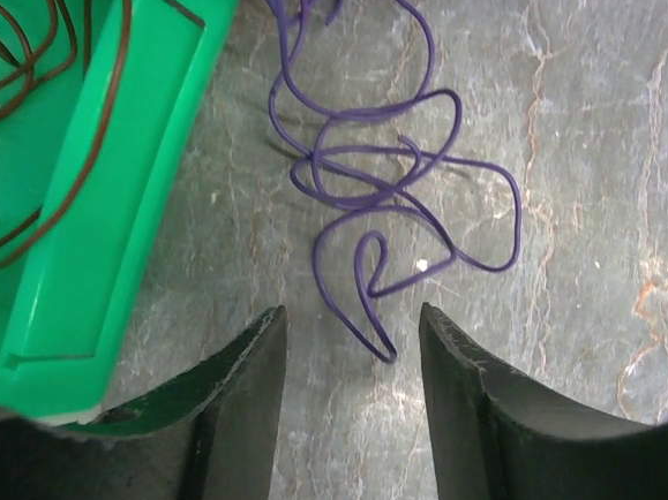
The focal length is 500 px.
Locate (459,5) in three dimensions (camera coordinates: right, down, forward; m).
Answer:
(0.042, -0.083, 0.165)

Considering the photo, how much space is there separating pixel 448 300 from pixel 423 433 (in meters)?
0.05

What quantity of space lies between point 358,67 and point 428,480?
149mm

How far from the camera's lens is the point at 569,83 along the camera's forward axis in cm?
17.1

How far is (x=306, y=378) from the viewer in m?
0.17

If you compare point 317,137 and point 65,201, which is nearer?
point 65,201

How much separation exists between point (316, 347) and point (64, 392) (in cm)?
7.7

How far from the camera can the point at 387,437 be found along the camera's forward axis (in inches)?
6.98

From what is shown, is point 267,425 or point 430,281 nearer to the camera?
point 267,425

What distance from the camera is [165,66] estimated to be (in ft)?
0.40

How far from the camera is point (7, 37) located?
15.1 centimetres

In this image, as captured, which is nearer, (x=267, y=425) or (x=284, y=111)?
(x=267, y=425)

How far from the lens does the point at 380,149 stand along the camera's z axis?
0.17 meters

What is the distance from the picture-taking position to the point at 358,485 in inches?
7.01

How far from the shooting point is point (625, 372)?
18.4 cm

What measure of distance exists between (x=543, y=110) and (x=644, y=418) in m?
0.13

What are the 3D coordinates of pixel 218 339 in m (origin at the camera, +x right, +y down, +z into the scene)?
(-0.038, 0.030, 0.168)

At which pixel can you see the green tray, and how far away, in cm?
[94, 244], 12.3 cm
